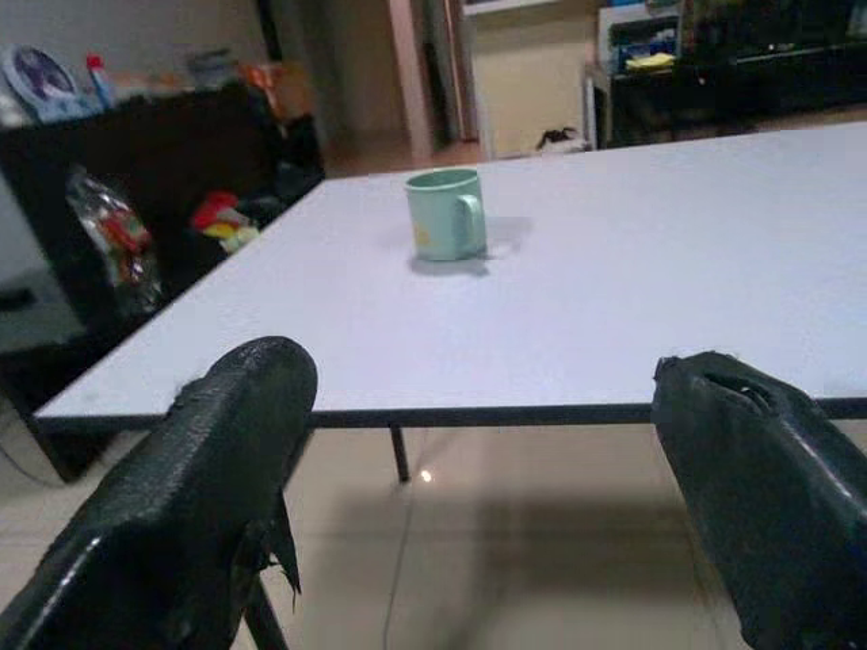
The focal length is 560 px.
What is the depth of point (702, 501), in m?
0.082
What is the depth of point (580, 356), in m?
0.369
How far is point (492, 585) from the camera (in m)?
0.931
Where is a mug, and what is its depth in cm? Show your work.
Location: (447, 215)
Edge pixels: (412, 220), (483, 210)
Span in the image = sqrt((483 - 412)**2 + (220 - 210)**2) = 72 px
Physical span ~ 7.1 cm
Depth = focal length * physical span / span in the image = 560 * 7.1 / 72 = 55.2 cm
